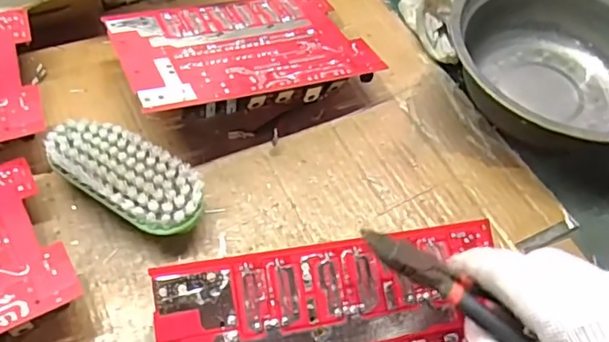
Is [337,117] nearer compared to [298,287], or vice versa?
[298,287]

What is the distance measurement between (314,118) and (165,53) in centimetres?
13.0

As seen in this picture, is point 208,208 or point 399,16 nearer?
point 208,208

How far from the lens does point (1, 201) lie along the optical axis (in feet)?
1.188

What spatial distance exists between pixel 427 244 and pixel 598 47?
0.308 m

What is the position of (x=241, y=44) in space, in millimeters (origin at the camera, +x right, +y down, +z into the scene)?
(-51, -101, 446)

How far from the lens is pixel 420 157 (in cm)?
45.3

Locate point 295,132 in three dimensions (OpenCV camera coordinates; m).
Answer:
(-0.008, -0.031, 0.457)

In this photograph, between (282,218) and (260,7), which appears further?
(260,7)

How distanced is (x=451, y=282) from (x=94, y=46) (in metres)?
0.379

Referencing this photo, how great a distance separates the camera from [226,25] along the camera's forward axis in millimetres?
463

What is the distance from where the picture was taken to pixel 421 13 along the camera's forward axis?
51.2 centimetres

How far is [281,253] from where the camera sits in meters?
0.304

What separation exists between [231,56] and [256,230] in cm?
13.7

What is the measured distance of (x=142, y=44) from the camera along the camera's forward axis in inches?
16.85

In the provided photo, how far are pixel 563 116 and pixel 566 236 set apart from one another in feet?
0.392

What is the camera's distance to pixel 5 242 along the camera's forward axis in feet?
1.120

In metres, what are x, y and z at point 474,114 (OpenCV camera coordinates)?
(0.140, -0.047, 0.478)

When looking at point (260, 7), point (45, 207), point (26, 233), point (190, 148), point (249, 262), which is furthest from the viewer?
point (260, 7)

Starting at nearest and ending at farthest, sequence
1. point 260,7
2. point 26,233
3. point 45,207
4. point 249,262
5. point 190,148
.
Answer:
point 249,262, point 26,233, point 45,207, point 190,148, point 260,7

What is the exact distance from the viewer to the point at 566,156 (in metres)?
0.465

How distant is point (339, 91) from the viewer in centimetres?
47.7

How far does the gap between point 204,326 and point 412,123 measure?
262 mm
